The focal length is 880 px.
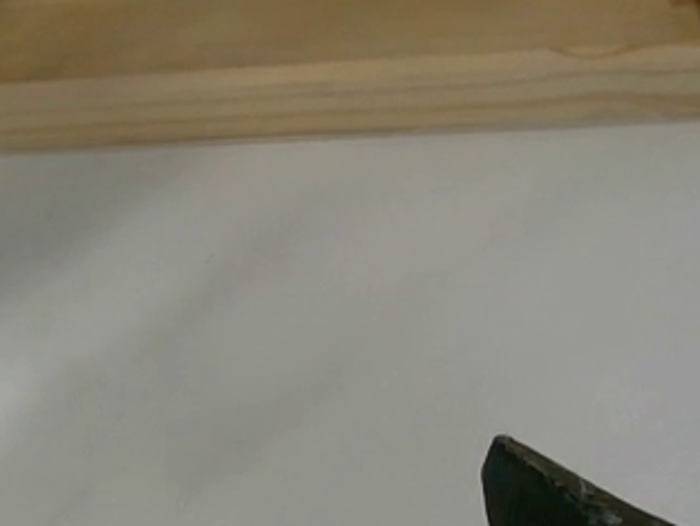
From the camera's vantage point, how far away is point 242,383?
48.6 cm

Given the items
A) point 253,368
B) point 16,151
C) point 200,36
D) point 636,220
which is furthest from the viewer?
point 200,36

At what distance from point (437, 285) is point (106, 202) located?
0.22 meters

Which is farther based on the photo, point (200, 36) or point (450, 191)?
point (200, 36)

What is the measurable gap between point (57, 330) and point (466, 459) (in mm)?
248

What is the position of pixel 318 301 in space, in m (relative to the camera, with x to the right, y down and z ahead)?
(-0.019, 0.023, 0.515)

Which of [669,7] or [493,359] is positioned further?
[669,7]

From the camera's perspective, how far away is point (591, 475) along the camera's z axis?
45.7 centimetres

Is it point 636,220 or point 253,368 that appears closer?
point 253,368

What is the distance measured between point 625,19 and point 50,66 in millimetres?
394

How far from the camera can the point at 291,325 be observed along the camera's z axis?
0.51 m

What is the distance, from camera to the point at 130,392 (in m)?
0.48

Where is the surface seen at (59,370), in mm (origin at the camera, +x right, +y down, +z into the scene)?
(-169, 62, 492)

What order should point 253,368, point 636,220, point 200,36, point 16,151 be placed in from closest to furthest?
point 253,368, point 636,220, point 16,151, point 200,36

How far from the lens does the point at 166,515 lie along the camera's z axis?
0.45 metres

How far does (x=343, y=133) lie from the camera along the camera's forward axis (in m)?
0.58

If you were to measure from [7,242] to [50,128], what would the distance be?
81 mm

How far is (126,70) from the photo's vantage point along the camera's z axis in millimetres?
612

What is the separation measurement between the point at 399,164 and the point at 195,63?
164mm

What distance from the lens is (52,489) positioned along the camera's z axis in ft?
1.49

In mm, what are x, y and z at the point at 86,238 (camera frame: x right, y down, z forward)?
(-167, -16, 543)

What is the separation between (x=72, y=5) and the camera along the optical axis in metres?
0.65

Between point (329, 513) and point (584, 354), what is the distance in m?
0.16
